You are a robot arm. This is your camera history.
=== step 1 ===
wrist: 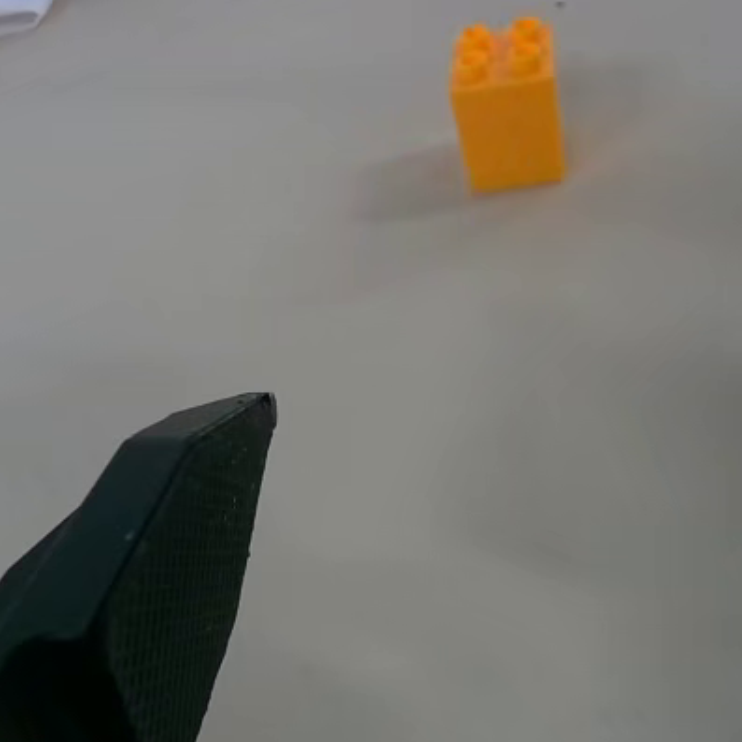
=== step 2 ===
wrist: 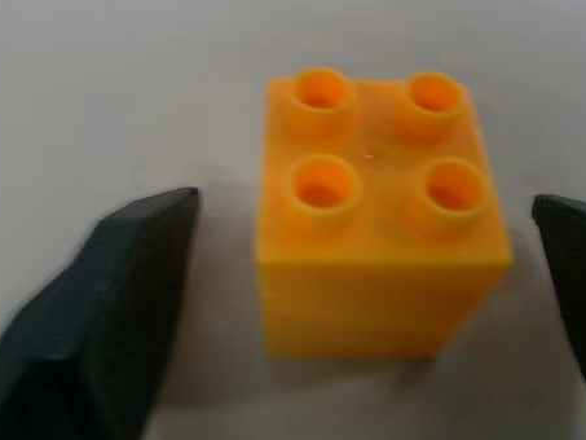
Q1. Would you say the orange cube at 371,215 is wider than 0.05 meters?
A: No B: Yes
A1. A

